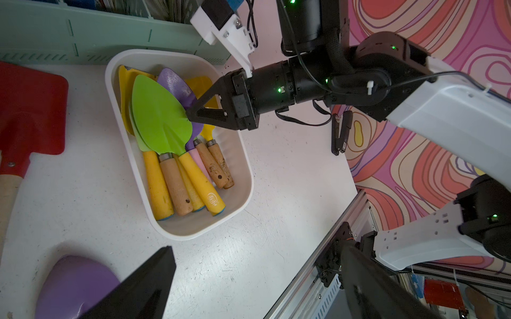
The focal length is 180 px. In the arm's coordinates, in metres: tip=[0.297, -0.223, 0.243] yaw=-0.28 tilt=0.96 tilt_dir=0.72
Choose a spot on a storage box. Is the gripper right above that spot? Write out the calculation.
Storage box: at (193, 235)
Going straight down, the gripper lands at: (175, 233)
Offset right in the picture ≈ 0.023 m
Offset up in the picture ≈ -0.004 m
Picture right, in the arm's axes = (cos(yaw), sin(yaw)) = (cos(-0.28), sin(-0.28)) = (0.961, -0.276)
Picture up, in the arm's axes = (-sin(yaw), cos(yaw)) = (0.276, 0.961)
Move = offset right × picture right + offset up × picture up = 0.023 × (0.961, -0.276) + (-0.004) × (0.276, 0.961) = (0.021, -0.010) m
Target = tip + move = (0.297, -0.223) + (0.021, -0.010) = (0.318, -0.233) m
Length of the move = √(0.021² + (-0.010)²) = 0.023 m
Lined up (within 0.02 m)? 0.023 ≥ 0.02, so no
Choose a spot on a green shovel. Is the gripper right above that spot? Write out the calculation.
Green shovel: at (160, 116)
Going straight down, the gripper lands at: (175, 233)
Offset right in the picture ≈ -0.035 m
Offset up in the picture ≈ 0.144 m
Picture right, in the arm's axes = (cos(yaw), sin(yaw)) = (cos(-0.28), sin(-0.28)) = (0.961, -0.276)
Picture up, in the arm's axes = (-sin(yaw), cos(yaw)) = (0.276, 0.961)
Move = offset right × picture right + offset up × picture up = -0.035 × (0.961, -0.276) + 0.144 × (0.276, 0.961) = (0.006, 0.148) m
Target = tip + move = (0.297, -0.223) + (0.006, 0.148) = (0.303, -0.075) m
Length of the move = √(0.006² + 0.148²) = 0.148 m
Lined up (within 0.02 m)? 0.148 ≥ 0.02, so no
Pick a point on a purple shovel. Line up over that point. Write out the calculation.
Purple shovel: at (71, 284)
Going straight down, the gripper lands at: (175, 233)
Offset right in the picture ≈ -0.089 m
Offset up in the picture ≈ -0.049 m
Picture right, in the arm's axes = (cos(yaw), sin(yaw)) = (cos(-0.28), sin(-0.28)) = (0.961, -0.276)
Picture up, in the arm's axes = (-sin(yaw), cos(yaw)) = (0.276, 0.961)
Move = offset right × picture right + offset up × picture up = -0.089 × (0.961, -0.276) + (-0.049) × (0.276, 0.961) = (-0.099, -0.023) m
Target = tip + move = (0.297, -0.223) + (-0.099, -0.023) = (0.198, -0.246) m
Length of the move = √((-0.099)² + (-0.023)²) = 0.102 m
Lined up before the move (within 0.02 m)? 0.102 ≥ 0.02, so no
